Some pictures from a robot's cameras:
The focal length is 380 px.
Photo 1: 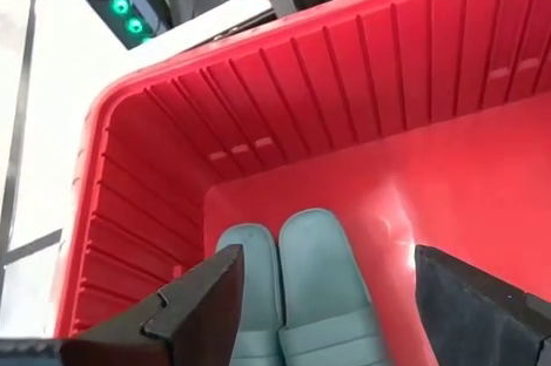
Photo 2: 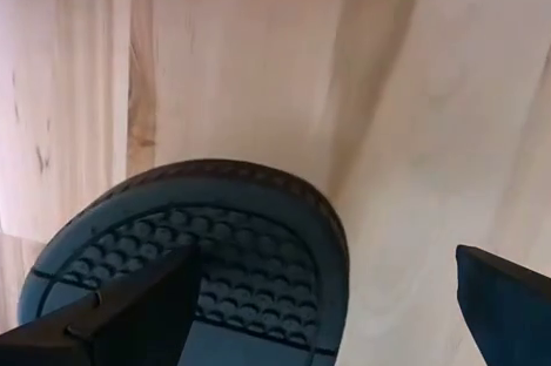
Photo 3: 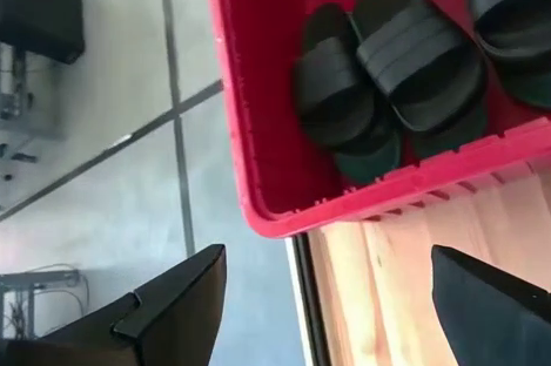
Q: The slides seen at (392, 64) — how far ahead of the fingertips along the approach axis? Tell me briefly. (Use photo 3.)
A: Looks like 32.8 centimetres.
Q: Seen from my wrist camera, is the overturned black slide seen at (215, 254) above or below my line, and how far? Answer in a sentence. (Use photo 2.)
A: Offset is 0.4 centimetres up.
